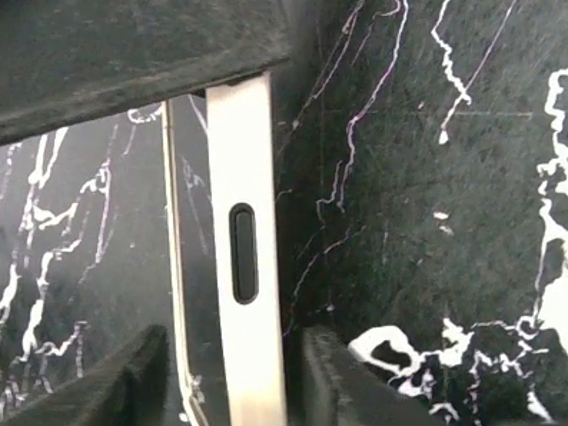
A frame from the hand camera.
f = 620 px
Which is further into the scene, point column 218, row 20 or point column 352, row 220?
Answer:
point column 352, row 220
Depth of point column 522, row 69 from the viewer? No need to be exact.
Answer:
13 cm
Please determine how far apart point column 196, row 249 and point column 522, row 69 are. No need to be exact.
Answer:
11 cm
